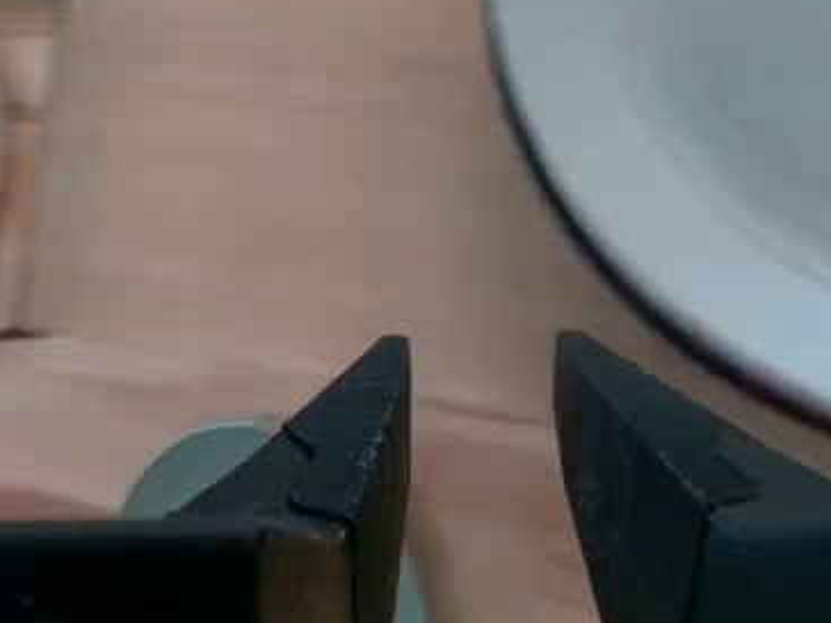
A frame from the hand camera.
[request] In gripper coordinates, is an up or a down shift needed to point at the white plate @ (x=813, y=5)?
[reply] Shift up.
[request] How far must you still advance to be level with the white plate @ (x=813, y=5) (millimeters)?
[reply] 56 millimeters ahead.
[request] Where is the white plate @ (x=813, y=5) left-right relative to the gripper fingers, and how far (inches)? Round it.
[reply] Should be 3 inches right.
